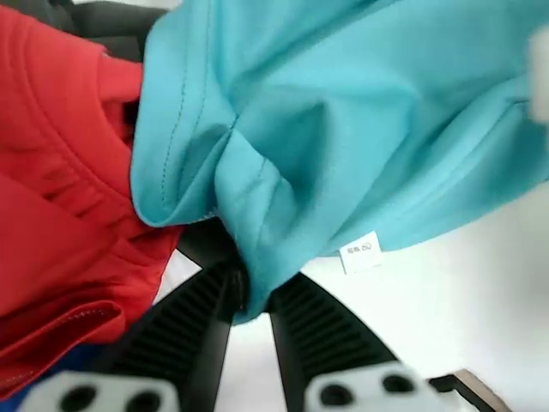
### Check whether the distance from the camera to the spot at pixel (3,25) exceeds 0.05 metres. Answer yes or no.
yes

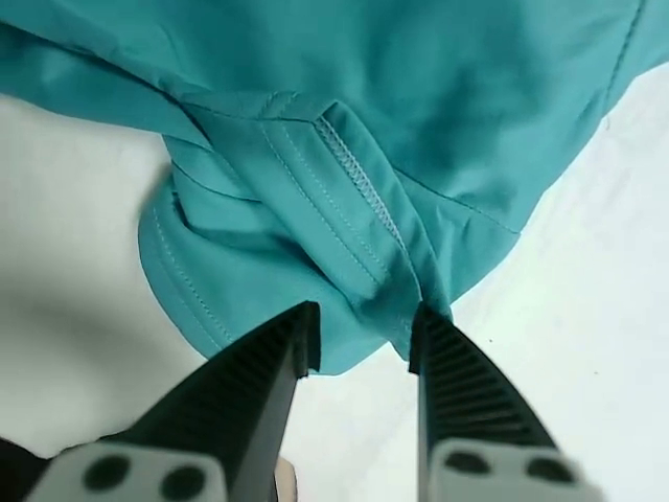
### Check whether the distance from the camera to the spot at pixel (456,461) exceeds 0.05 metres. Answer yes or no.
yes

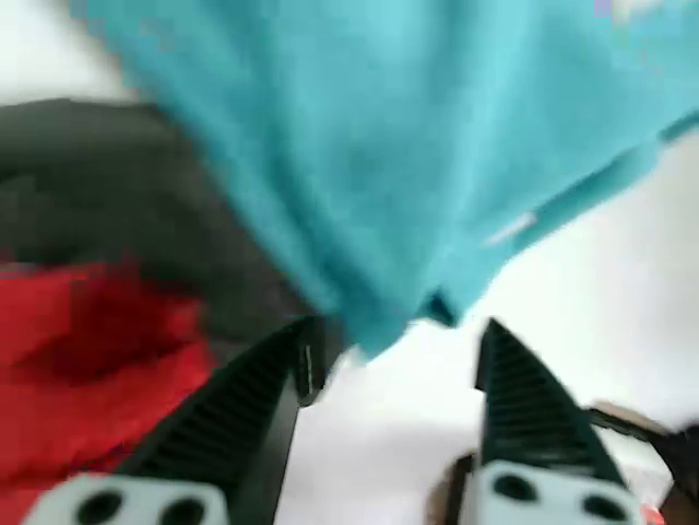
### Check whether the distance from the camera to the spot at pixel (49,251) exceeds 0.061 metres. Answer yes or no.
yes

